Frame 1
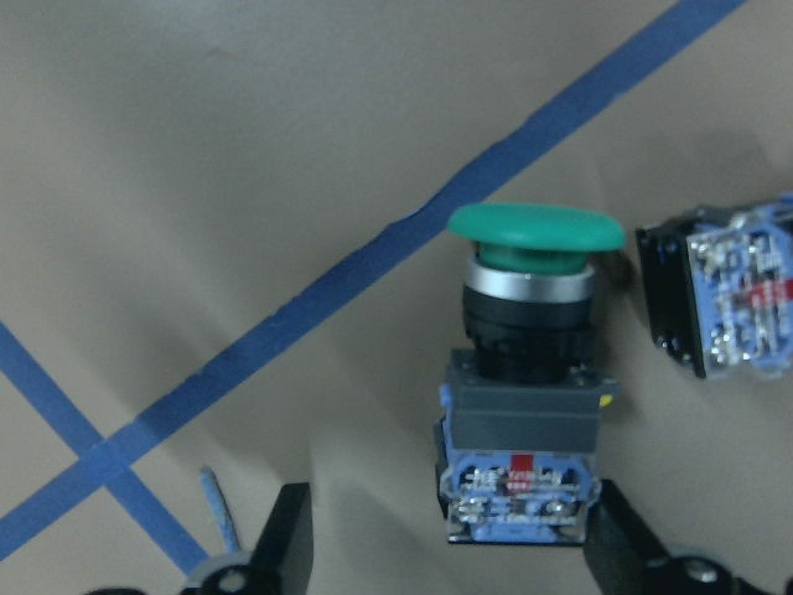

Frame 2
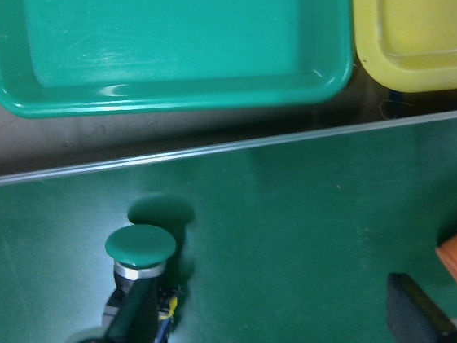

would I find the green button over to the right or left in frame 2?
left
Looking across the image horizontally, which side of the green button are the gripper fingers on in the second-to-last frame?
left
